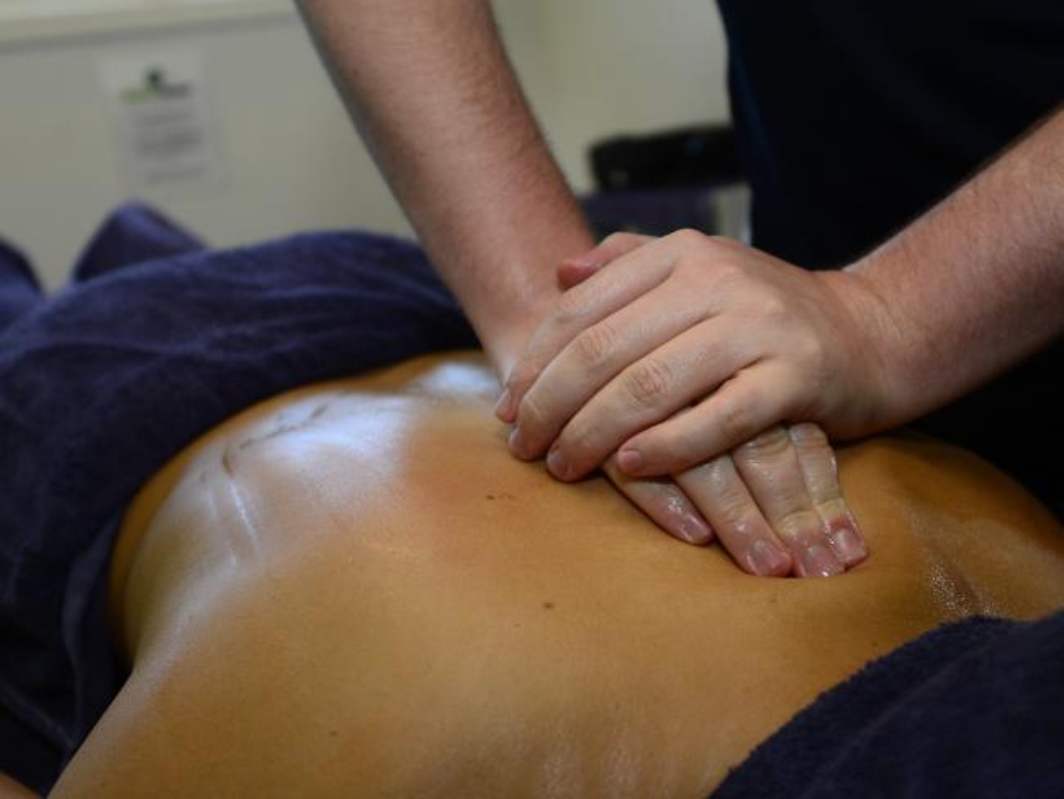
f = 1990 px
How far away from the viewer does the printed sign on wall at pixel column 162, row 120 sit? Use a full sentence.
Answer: The printed sign on wall at pixel column 162, row 120 lies at roughly 4000 mm from the camera.
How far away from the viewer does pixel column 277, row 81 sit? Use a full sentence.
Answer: Pixel column 277, row 81 lies at roughly 4107 mm from the camera.
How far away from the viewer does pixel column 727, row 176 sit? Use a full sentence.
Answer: Pixel column 727, row 176 lies at roughly 3696 mm from the camera.
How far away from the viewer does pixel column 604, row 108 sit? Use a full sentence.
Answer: Pixel column 604, row 108 lies at roughly 4288 mm from the camera.
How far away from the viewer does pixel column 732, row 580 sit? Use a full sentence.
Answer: Pixel column 732, row 580 lies at roughly 1639 mm from the camera.
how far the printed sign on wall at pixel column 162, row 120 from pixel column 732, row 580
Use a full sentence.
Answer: A string stretched from the printed sign on wall at pixel column 162, row 120 to pixel column 732, row 580 would measure 2627 mm.
